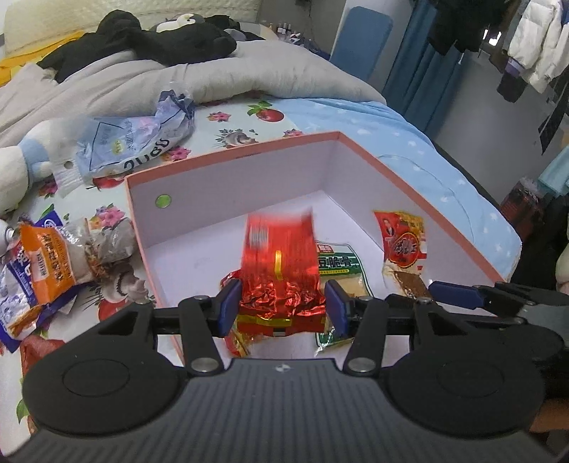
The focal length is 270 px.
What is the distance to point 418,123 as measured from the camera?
2.013 metres

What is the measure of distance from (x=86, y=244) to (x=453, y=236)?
0.446m

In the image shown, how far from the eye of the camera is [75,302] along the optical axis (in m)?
0.245

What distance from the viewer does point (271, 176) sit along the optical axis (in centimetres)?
37.0

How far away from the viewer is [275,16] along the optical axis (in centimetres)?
156.2

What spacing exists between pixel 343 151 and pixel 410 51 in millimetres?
2188

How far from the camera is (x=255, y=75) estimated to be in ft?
2.029

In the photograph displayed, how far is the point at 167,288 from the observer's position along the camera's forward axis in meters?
0.293

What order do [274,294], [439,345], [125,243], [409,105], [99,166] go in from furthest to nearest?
[409,105], [99,166], [125,243], [274,294], [439,345]

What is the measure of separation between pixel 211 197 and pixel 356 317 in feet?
0.891

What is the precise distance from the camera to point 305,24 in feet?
5.417

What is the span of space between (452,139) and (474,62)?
2.456ft

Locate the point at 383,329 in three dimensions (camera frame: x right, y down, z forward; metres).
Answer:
(0.032, 0.035, 0.078)

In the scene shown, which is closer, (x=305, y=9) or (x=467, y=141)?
(x=305, y=9)

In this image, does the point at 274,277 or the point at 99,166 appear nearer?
the point at 274,277

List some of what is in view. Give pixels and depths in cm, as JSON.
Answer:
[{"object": "grey duvet", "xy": [199, 75], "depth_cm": 55.9}, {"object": "blue-white bag", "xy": [132, 139], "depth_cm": 42.9}, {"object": "green-labelled snack pack", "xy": [340, 265], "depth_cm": 34.3}, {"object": "pink-rimmed white box", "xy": [232, 152], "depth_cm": 30.7}, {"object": "crinkled red foil packet", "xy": [279, 256], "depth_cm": 17.5}]

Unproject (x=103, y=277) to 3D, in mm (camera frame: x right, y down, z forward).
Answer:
(-229, 68, 277)

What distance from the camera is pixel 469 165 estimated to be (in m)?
1.866
